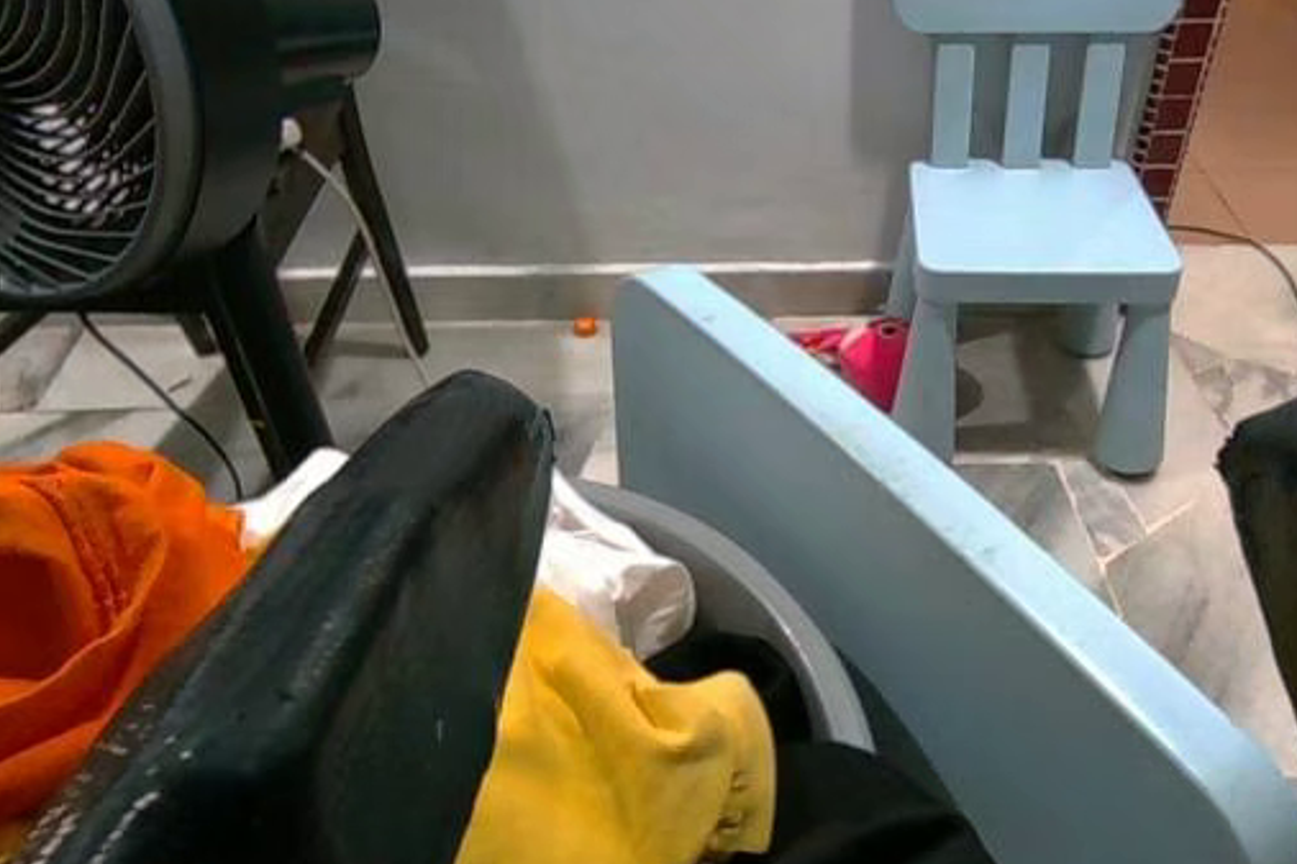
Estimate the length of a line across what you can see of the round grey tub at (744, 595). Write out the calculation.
Actual size ≈ 3.1 cm
Edges: (714, 625), (767, 573)
Size in pixels = √((767 - 714)² + (625 - 573)²) = 74 px
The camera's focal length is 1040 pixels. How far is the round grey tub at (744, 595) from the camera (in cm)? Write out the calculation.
Distance = focal length × actual size / size in pixels = 1040 × 3.1 / 74 = 43.6 cm
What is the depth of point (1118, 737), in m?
0.316
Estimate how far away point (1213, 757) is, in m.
0.304
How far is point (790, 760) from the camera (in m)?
0.335
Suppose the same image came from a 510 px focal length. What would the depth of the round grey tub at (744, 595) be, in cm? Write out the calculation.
Distance = focal length × actual size / size in pixels = 510 × 3.1 / 74 = 21.4 cm
